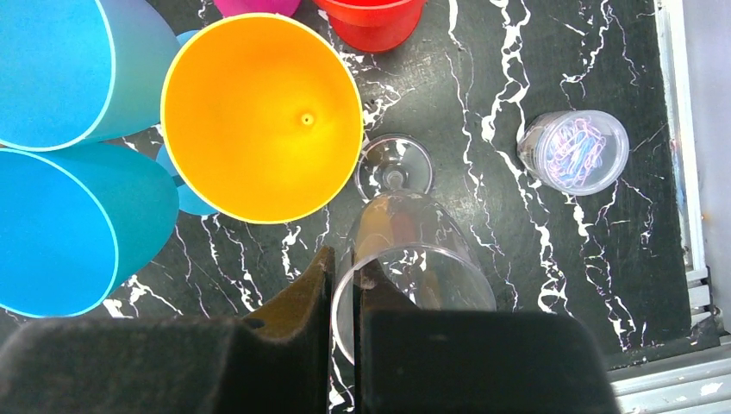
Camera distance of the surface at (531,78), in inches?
11.7 in
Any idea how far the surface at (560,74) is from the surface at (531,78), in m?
0.023 m
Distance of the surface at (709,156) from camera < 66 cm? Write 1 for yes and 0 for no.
1
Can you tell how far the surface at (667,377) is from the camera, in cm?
36.4 cm
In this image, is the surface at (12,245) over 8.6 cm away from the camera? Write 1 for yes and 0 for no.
1
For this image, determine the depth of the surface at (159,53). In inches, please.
7.0 in
